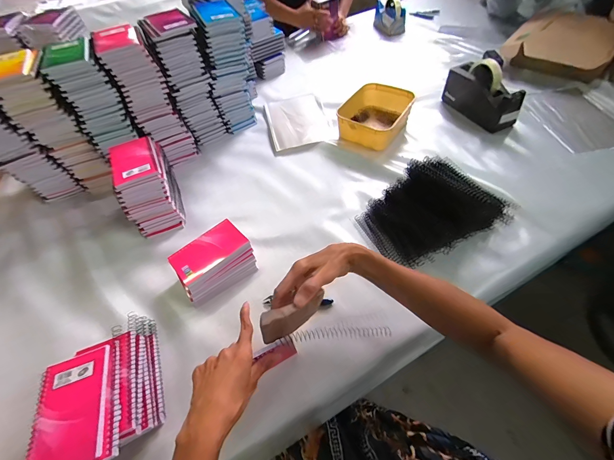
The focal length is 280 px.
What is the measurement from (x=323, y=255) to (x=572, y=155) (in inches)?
27.80

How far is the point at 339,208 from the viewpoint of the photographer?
2.072ft

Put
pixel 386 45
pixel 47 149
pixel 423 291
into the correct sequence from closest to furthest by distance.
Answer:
pixel 423 291
pixel 47 149
pixel 386 45

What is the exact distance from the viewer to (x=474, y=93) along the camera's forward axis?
2.426ft

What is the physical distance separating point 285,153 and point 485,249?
0.514 metres

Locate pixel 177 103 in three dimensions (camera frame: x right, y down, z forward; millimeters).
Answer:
(-325, -318, 711)

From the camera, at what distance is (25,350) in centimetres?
49.2

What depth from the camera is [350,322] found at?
0.482 meters

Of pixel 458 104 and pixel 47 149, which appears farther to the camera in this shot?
pixel 458 104

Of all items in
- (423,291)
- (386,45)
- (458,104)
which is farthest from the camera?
(386,45)

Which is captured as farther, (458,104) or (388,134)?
(458,104)

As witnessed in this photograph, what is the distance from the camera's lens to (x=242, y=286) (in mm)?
539

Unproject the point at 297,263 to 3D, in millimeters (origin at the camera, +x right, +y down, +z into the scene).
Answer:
(-13, 47, 394)

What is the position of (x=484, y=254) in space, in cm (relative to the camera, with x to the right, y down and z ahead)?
(33.3, 4.6, 53.2)

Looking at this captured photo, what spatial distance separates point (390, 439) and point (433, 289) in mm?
288

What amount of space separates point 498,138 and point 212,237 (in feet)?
2.440

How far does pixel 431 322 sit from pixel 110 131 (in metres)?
0.770

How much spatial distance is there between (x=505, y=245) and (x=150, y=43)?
0.832 meters

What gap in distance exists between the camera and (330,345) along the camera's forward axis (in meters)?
0.461

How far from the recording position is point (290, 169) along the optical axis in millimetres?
720

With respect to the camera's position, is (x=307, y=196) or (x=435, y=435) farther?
(x=307, y=196)

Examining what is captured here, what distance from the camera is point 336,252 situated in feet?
1.291

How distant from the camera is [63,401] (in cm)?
36.4
